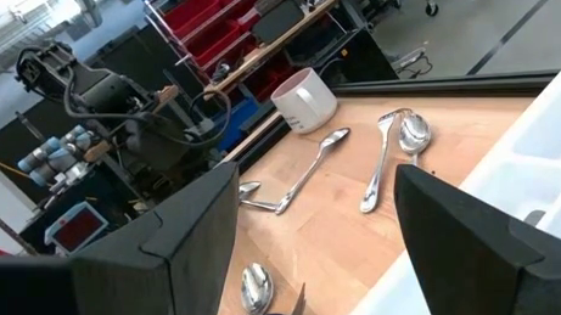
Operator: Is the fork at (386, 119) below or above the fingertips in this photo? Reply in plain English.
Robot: In the photo, the fork at (386, 119) is above the fingertips.
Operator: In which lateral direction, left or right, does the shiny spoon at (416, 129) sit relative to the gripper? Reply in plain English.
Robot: Pretty sure it's right.
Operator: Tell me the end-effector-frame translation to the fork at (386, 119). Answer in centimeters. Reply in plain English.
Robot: Shift 12.5 centimeters right, 13.8 centimeters down and 38.3 centimeters forward.
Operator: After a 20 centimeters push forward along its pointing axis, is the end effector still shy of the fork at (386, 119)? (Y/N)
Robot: Y.
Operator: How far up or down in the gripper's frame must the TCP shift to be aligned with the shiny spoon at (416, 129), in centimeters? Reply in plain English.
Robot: The gripper should go 12.4 centimeters down.
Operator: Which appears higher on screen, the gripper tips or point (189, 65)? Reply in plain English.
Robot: Point (189, 65) is higher in the photo.
